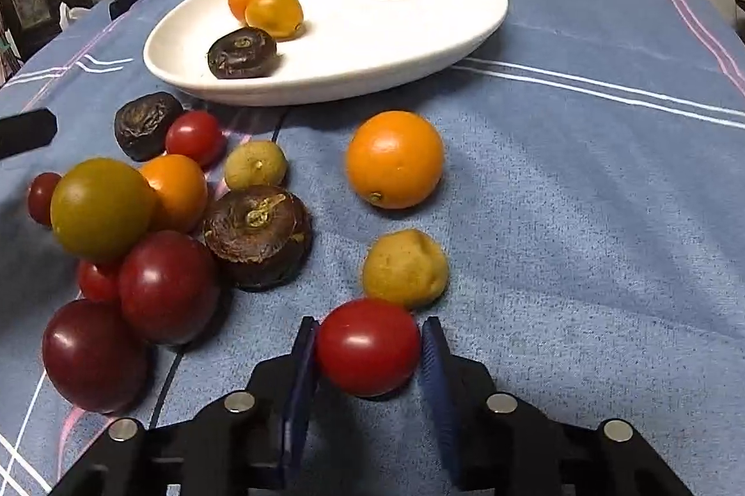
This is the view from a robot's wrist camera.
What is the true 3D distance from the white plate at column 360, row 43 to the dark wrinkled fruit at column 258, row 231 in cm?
16.2 cm
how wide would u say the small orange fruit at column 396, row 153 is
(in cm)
3.7 cm
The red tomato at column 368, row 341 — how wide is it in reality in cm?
3.0 cm
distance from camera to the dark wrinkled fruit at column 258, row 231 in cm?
13.8 cm
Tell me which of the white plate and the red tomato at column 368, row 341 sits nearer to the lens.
The red tomato
